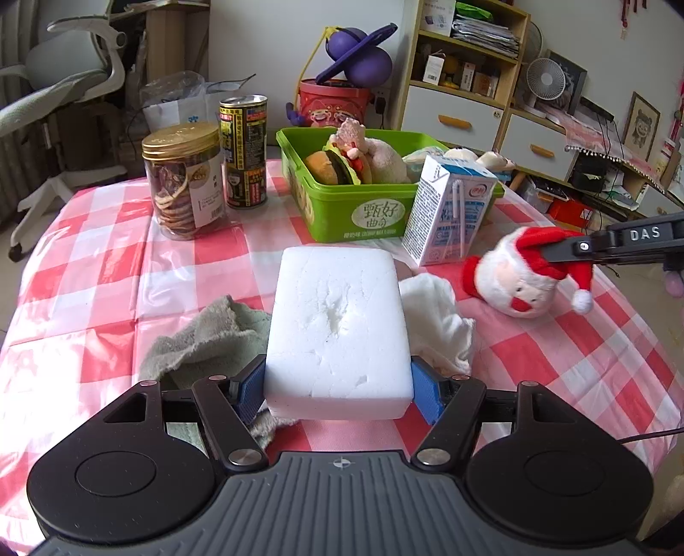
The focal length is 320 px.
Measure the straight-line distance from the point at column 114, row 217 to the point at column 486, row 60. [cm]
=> Roughly 133.3 cm.
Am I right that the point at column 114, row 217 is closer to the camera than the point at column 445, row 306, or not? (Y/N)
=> N.
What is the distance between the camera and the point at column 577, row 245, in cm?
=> Roughly 16.3 cm.
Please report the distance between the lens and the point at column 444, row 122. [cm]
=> Roughly 95.3 cm.
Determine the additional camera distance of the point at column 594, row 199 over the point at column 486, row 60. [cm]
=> Roughly 15.8 cm.
